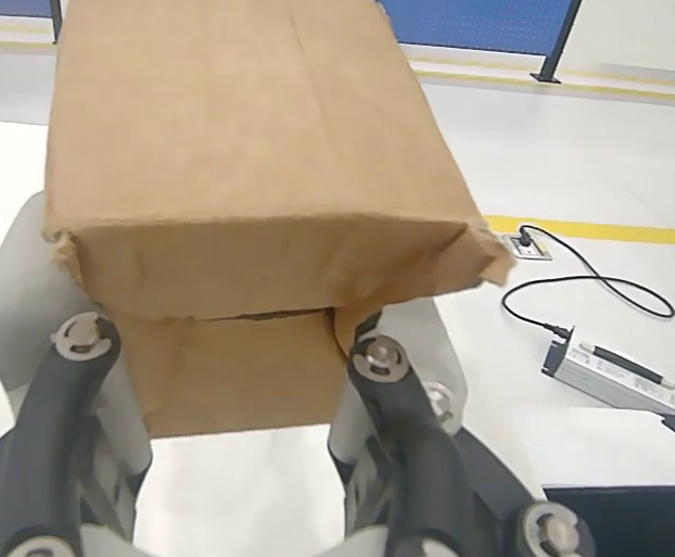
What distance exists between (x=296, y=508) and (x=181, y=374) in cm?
22.5

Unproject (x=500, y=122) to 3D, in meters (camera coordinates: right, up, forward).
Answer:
(0.793, 0.764, 2.641)

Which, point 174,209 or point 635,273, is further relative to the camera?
point 635,273

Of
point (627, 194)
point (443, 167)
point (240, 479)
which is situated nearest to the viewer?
point (443, 167)

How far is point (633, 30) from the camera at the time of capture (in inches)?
128.10

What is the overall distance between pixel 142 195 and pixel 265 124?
27 mm

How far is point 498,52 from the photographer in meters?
3.24

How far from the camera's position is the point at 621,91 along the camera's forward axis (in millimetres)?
3268

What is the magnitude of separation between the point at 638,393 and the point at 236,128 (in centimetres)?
136.7

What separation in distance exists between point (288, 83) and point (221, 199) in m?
0.03

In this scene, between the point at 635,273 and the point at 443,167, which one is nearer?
the point at 443,167

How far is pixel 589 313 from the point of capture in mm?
1567

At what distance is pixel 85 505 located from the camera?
0.07 metres

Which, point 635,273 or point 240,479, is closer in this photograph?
point 240,479

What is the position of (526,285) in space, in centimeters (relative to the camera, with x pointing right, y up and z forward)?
(54.2, -1.6, 162.5)

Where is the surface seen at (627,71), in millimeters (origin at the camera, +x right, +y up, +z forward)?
(1823, 1306, 3461)

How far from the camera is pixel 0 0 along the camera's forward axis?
2.51m

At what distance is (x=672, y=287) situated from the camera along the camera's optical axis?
1.74 metres

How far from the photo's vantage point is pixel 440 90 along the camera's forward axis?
289.3 cm

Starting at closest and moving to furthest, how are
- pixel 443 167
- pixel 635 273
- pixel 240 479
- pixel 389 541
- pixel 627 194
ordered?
pixel 389 541
pixel 443 167
pixel 240 479
pixel 635 273
pixel 627 194

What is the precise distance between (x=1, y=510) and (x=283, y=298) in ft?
0.18

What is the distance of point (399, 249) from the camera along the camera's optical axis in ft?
0.30

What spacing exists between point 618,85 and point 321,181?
12.723 ft
